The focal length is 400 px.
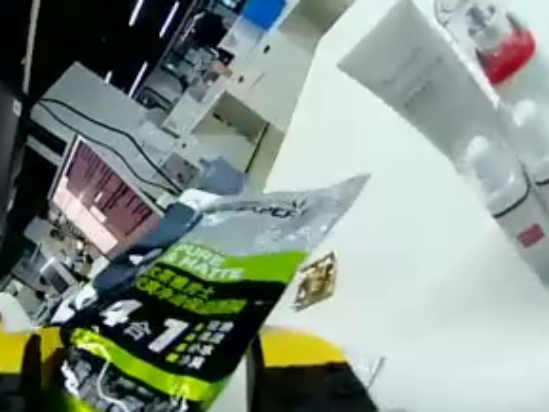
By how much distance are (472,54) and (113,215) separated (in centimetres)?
71.0

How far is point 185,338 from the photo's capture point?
101 mm

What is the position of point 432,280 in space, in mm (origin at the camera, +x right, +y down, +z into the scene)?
(139, 64, 321)

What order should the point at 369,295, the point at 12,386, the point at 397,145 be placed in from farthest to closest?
1. the point at 397,145
2. the point at 369,295
3. the point at 12,386

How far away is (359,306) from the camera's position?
38.0 centimetres

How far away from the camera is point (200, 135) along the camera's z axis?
3.910m

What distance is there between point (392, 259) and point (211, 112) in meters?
3.864

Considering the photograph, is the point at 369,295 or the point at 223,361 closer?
the point at 223,361

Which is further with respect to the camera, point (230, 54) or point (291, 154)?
point (230, 54)

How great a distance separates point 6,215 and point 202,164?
3.191 m

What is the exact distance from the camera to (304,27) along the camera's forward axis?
2.807 meters

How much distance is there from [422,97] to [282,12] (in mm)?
2959

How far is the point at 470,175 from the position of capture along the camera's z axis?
0.193 meters

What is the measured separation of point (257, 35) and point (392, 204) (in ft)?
9.353

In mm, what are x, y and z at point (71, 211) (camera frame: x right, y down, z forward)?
(-464, 20, 836)

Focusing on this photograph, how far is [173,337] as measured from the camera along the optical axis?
0.102 metres

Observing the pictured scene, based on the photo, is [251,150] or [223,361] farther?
[251,150]

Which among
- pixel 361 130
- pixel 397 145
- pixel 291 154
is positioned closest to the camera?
pixel 397 145

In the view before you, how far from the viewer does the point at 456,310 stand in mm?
279

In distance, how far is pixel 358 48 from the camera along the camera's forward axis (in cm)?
20.8

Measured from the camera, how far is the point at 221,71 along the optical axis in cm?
344.7

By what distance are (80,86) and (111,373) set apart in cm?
526.0

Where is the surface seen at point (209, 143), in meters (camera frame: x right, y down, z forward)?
(-0.641, -0.626, 3.924)
